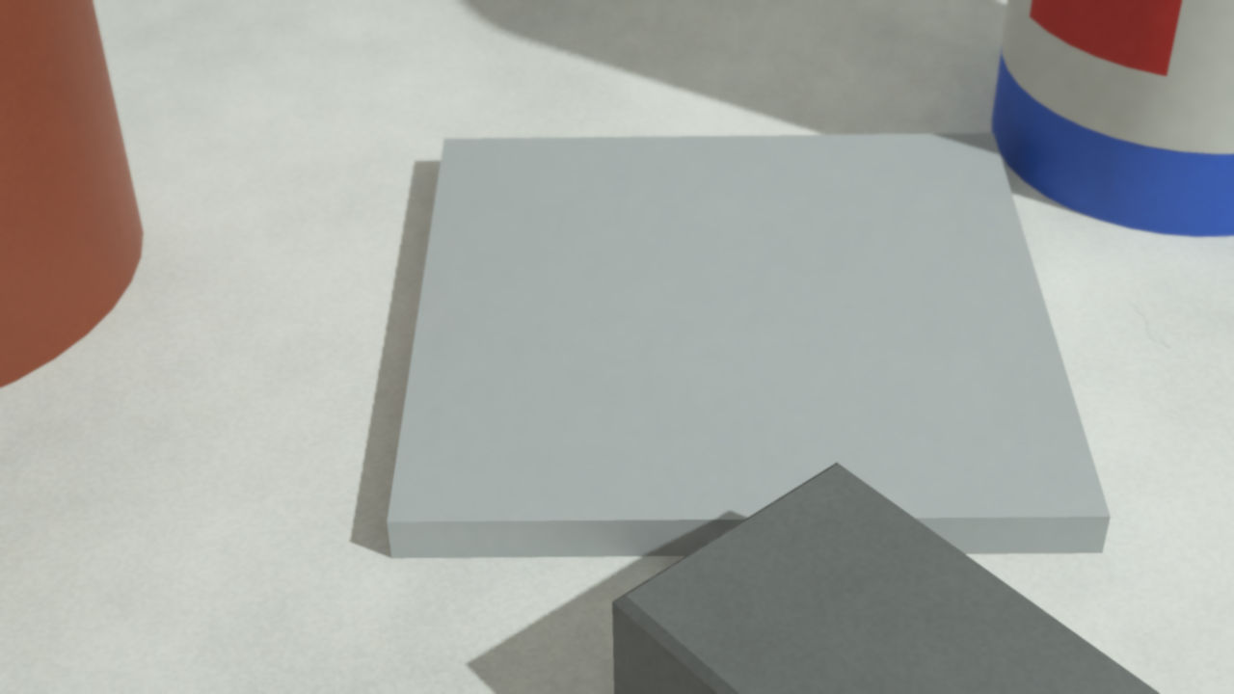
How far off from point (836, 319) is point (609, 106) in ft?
0.247

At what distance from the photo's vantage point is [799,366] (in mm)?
238

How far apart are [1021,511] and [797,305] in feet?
0.158

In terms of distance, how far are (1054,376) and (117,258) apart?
0.440 feet

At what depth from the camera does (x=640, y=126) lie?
11.75 inches

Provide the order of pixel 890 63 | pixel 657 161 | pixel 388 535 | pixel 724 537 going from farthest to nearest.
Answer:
pixel 890 63
pixel 657 161
pixel 388 535
pixel 724 537

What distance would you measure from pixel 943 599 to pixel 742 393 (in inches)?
2.19

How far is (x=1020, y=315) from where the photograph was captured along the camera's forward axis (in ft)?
0.809

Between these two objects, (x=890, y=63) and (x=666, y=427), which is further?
(x=890, y=63)

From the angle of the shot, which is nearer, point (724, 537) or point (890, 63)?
point (724, 537)

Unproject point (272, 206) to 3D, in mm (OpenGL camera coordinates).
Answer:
(-54, 22, -281)

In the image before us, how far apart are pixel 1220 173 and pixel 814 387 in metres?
0.076

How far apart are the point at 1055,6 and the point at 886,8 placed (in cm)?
6.9

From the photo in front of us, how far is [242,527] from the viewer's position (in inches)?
8.85

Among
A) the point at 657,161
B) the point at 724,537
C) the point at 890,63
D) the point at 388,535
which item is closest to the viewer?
the point at 724,537

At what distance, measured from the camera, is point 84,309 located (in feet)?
0.833

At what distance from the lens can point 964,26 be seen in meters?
0.324

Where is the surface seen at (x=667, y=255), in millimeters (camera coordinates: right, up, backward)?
(7, 13, -259)

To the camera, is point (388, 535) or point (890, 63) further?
point (890, 63)

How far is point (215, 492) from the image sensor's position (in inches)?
9.06

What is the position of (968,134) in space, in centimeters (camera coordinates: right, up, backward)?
(5.6, 3.4, -28.4)

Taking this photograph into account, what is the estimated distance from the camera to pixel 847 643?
0.181m

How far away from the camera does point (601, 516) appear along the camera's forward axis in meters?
0.217
